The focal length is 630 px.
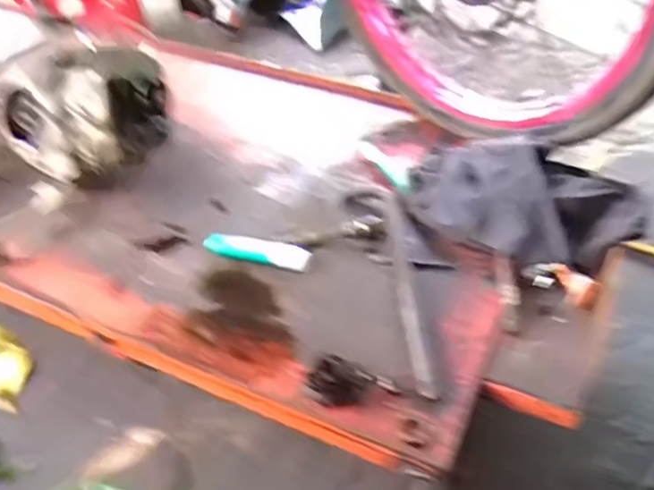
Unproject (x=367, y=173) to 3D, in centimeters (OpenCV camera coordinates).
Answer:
(5.2, -9.1, 81.2)

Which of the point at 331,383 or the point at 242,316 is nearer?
the point at 331,383

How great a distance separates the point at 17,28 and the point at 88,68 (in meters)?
0.55

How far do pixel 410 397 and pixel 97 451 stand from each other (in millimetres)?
362

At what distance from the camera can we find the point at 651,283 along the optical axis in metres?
0.92

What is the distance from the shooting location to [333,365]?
0.54 metres

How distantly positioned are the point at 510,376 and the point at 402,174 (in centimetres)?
32.3

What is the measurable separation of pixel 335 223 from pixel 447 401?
10.61 inches

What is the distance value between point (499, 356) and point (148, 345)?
12.86 inches

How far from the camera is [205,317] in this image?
0.61 m

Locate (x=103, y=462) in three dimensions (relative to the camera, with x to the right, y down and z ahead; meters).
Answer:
(-0.236, 0.230, 0.672)

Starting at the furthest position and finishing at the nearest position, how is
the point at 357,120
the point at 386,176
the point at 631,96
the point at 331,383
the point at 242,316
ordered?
the point at 357,120
the point at 386,176
the point at 631,96
the point at 242,316
the point at 331,383

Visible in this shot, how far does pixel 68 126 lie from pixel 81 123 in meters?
0.02

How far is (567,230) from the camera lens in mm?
689

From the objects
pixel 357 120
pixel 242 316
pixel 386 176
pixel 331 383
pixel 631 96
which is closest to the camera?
pixel 331 383

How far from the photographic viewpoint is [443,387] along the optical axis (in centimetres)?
55.0

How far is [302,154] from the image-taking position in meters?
1.15

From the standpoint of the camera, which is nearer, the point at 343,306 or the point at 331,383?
the point at 331,383

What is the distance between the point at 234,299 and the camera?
647mm

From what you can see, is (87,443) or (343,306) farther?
(87,443)

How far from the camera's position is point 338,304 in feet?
2.08

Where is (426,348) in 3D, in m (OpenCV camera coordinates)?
(0.091, 0.095, 0.582)

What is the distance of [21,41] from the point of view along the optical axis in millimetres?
1082
